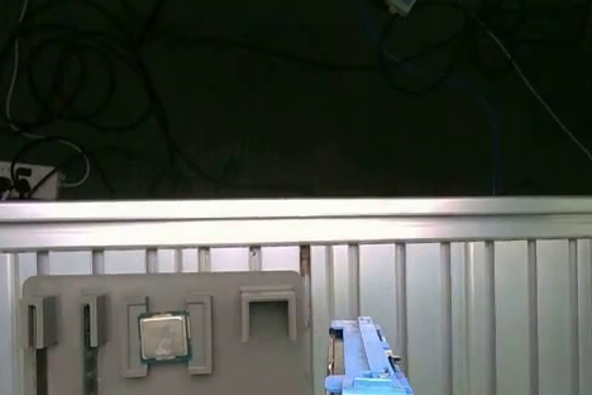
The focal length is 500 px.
### Set the gripper width for the processor chip: how wide is it, in cm?
It's about 3.5cm across.

### i need the depth for the processor chip
(in cm)
Roughly 37.0cm from the viewpoint.

